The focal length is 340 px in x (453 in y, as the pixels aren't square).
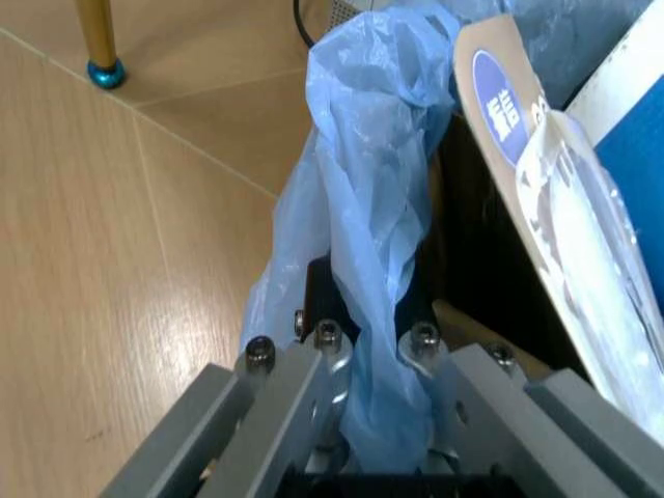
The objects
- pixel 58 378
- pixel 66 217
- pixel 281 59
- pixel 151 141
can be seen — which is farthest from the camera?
pixel 281 59

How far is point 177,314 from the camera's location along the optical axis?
0.992ft

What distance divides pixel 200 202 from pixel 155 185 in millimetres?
45

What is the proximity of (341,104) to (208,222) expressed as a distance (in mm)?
267

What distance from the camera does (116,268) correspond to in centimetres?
30.1

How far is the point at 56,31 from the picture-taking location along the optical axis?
0.352 m

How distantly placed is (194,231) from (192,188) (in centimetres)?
3.6

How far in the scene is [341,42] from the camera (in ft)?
0.322

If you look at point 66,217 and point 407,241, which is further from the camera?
point 66,217

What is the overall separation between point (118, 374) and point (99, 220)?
109 mm

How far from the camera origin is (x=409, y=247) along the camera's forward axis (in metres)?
0.103

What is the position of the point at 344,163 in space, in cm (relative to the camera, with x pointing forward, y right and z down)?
(9.4, 0.4, -1.8)

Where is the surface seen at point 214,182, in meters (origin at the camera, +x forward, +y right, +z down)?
(0.347, -0.119, -0.054)

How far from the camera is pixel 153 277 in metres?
0.306

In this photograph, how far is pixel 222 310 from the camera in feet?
1.024

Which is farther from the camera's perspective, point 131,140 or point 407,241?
point 131,140

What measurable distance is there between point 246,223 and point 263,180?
42 mm

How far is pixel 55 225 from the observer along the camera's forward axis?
0.299 metres

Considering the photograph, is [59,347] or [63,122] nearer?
[59,347]

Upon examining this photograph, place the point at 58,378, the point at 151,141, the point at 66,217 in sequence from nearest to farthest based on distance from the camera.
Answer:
the point at 58,378, the point at 66,217, the point at 151,141

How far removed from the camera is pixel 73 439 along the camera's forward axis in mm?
259

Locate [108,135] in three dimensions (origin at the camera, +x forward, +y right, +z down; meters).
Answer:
(0.334, -0.221, -0.087)

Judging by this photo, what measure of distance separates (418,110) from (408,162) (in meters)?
0.014
